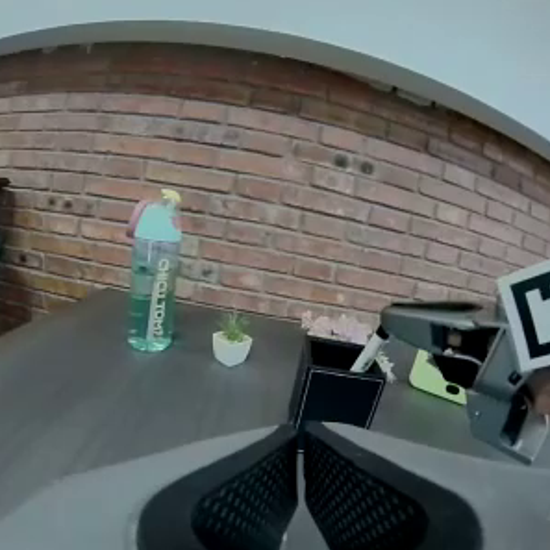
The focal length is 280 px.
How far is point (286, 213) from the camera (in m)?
0.73
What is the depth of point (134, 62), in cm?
58.1
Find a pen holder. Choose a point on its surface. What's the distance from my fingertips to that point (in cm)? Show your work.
Where the fingertips would meet: at (328, 416), depth ≈ 11.0 cm
Pen holder: at (328, 395), depth ≈ 29.8 cm
Forward = object depth − fingertip depth = 29.8 − 11.0 = 18.8 cm
Right of the fingertips ≈ 1.4 cm
Down from the fingertips ≈ 6.6 cm
Distance = √(forward² + right² + down²) = √(18.8² + 1.4² + 6.6²) = 20.0 cm
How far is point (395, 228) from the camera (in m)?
0.77
